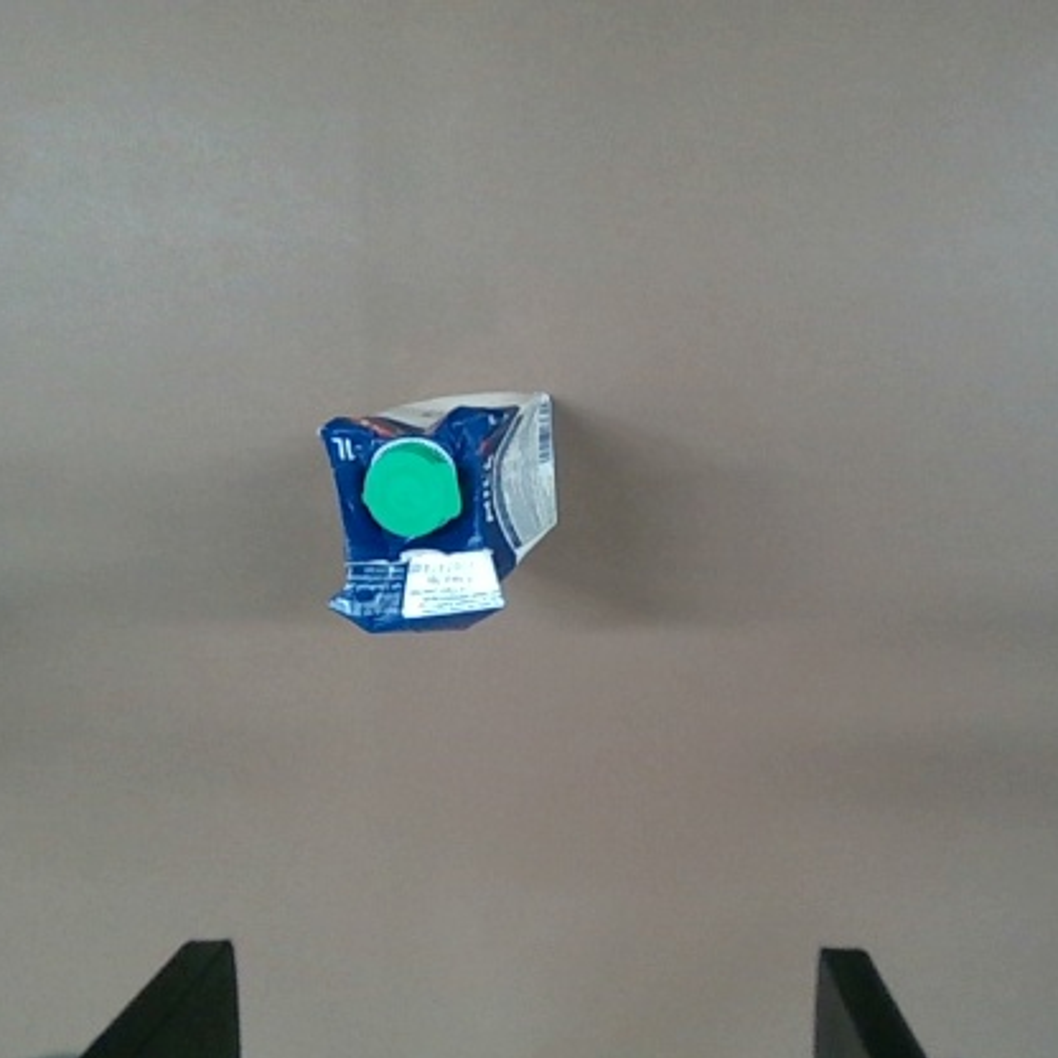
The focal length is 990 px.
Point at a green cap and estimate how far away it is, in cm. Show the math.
Position in the image: (410, 484)
Opposite edges: (401, 442), (420, 534)
Size in the image = √((420 − 401)² + (534 − 442)²) = 94 px
Real size ≈ 3.2 cm
Distance = focal length × real size ÷ size in the image = 990 × 3.2 ÷ 94 = 33.7 cm
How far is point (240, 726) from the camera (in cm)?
57.6
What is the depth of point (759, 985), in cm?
60.9
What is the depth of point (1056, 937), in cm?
59.3
